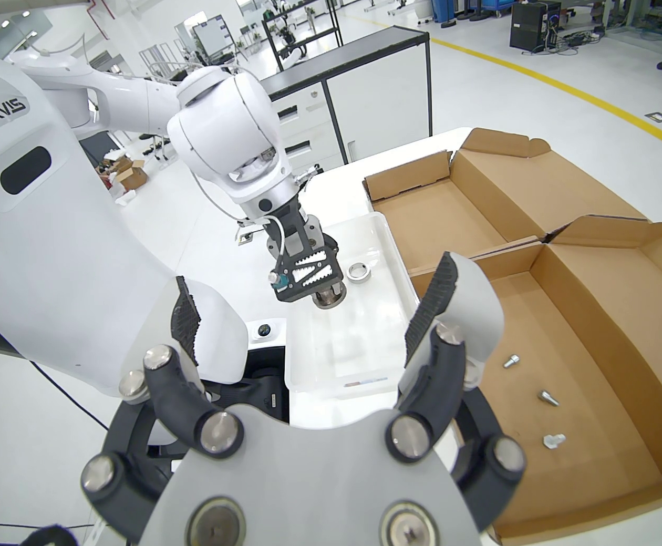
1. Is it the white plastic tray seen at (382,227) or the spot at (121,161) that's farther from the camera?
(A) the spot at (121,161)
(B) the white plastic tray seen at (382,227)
(A) the spot at (121,161)
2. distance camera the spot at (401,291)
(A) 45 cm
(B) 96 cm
(A) 45 cm
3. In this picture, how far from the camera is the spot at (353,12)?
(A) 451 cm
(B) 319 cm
(A) 451 cm
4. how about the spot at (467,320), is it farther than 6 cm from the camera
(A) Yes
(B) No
(A) Yes
